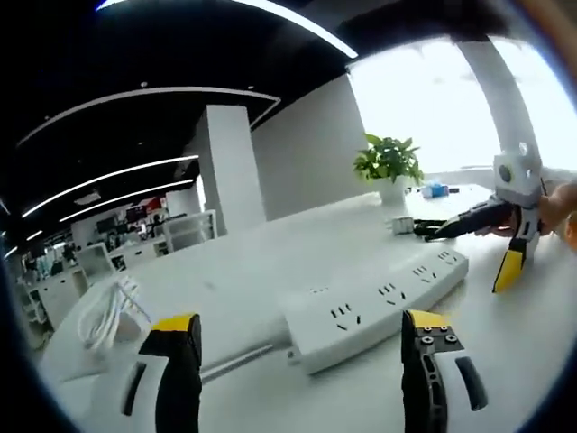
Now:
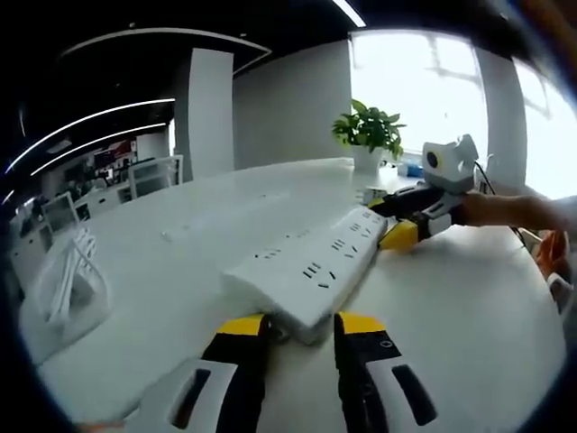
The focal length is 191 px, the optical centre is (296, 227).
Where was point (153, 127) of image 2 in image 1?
[181, 184]
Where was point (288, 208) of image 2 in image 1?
[326, 249]
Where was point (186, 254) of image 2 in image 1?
[234, 298]
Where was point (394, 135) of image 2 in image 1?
[411, 160]
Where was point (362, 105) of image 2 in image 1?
[376, 138]
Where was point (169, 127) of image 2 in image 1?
[197, 183]
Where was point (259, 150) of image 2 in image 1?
[287, 198]
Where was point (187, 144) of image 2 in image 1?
[217, 199]
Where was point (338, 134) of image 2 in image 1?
[360, 172]
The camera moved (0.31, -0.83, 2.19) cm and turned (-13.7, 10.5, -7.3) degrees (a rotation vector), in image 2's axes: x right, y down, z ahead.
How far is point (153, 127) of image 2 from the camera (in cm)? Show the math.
In image 1: (181, 184)
Lens distortion: too large to triangulate
Estimated depth ≈ 323.9 cm
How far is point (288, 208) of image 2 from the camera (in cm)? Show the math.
In image 1: (326, 249)
Lens distortion: small
Without the rotation = (326, 249) rotated by (13.7, -10.5, 7.3) degrees = (291, 204)
Shift in y = 204 - 208 = -4 px, too small to triangulate
Estimated depth ≈ 34.4 cm
